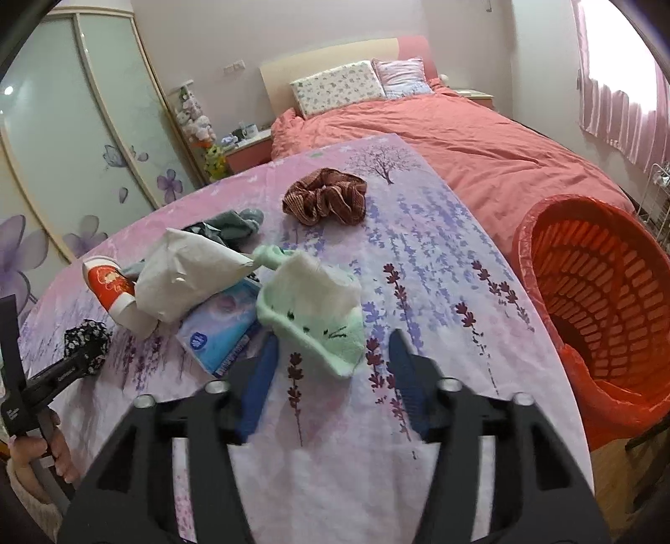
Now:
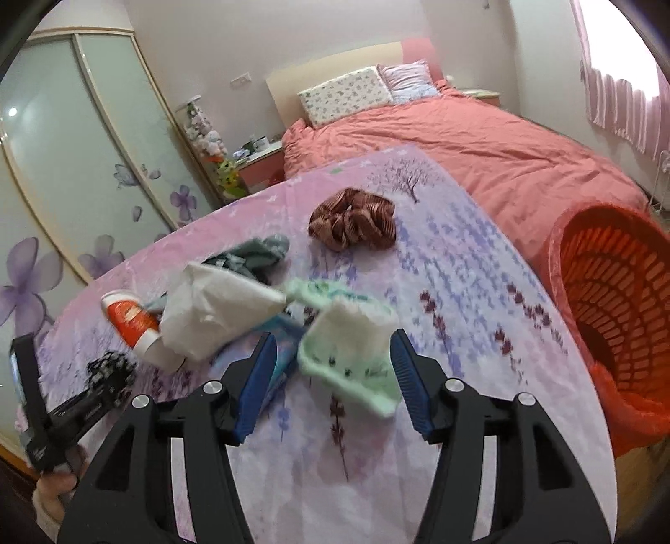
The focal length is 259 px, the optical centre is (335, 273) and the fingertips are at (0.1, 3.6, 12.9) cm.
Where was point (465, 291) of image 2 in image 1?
[430, 265]
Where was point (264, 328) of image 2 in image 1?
[232, 291]
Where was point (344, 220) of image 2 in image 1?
[316, 196]
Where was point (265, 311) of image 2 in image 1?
[233, 273]
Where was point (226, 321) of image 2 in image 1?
[196, 284]
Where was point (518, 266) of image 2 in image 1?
[486, 245]
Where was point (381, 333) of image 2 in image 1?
[341, 296]
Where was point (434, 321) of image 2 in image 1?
[396, 291]
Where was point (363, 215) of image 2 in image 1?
[334, 190]
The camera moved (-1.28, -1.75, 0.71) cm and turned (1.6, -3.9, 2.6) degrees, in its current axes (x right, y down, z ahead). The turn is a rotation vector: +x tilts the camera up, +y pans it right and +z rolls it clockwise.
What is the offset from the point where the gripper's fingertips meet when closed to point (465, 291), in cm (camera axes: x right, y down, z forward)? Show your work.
Match in image 1: (430, 265)
Lens distortion: too large to triangulate
Estimated depth ≈ 17.2 cm
Right of the camera ≈ 9.6 cm
Down from the camera ≈ 1.3 cm
From the fingertips = (right, down, depth) − fingertips = (9.6, 1.3, 17.2) − (0.1, 3.6, 12.9) = (9.5, -2.3, 4.3) cm
Between the fingers? no
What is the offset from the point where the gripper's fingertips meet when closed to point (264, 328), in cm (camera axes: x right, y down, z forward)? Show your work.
Match in image 1: (232, 291)
Lens distortion: small
Corrected for the turn = (232, 291) rotated by (-1.6, 3.9, -2.6) degrees = (253, 302)
Shift in y = 302 − 328 = -26 px
Pixels from centre = 302 − 273 = 29 px
Depth = (focal length × move down − pixels from centre × move ahead) ÷ shift = (259 × (-1.75) − 29 × 0.71) ÷ (-26) = (-453.25 − 20.59) ÷ (-26) = -473.84 ÷ (-26) = 18.2 cm
Right of the camera ≈ -5.1 cm
Down from the camera ≈ 4.1 cm
From the fingertips = (right, down, depth) − fingertips = (-5.1, 4.1, 18.2) − (0.1, 3.6, 12.9) = (-5.2, 0.5, 5.3) cm
Between the fingers? no
